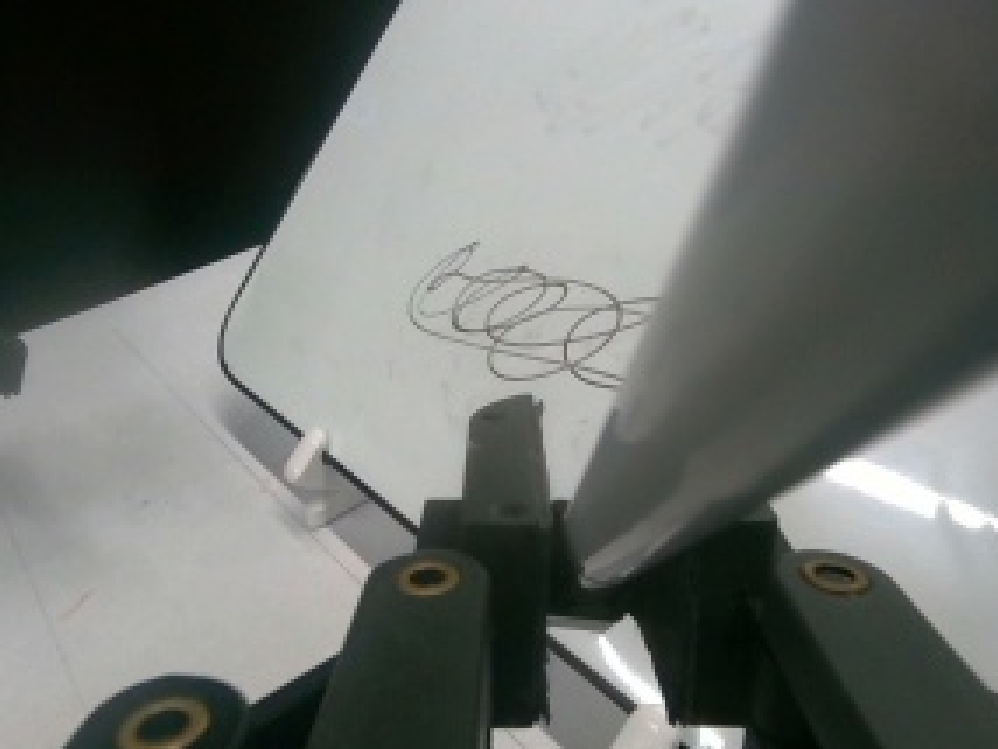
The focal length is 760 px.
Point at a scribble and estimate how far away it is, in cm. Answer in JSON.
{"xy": [537, 320], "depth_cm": 24.4}
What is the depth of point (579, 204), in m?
0.249
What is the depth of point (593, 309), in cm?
23.2
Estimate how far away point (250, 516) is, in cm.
31.2
